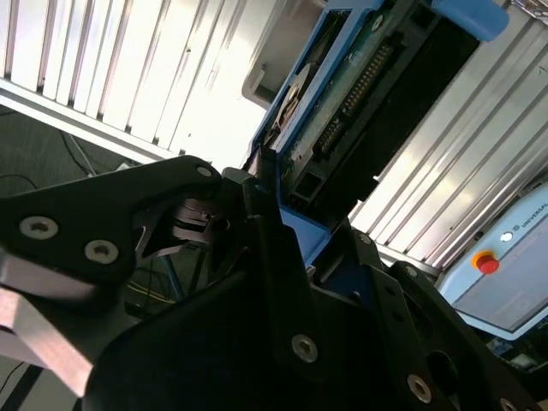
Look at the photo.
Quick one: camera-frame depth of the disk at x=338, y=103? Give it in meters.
Depth: 0.123 m.
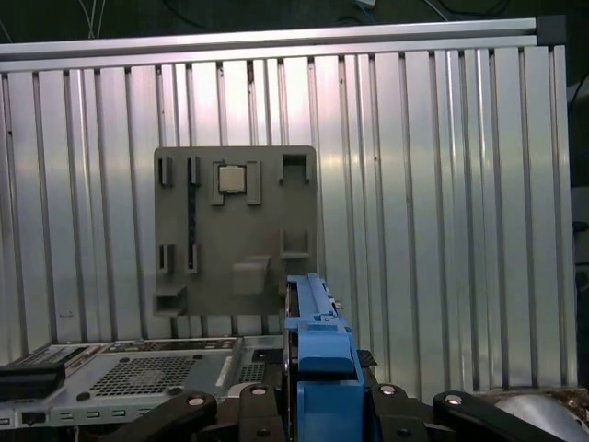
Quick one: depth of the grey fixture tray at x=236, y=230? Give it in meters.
Depth: 0.468 m.
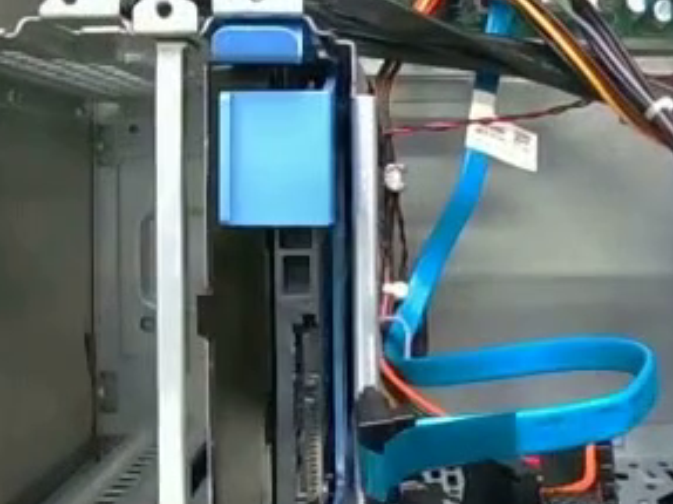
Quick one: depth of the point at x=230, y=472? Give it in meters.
Depth: 0.192 m.
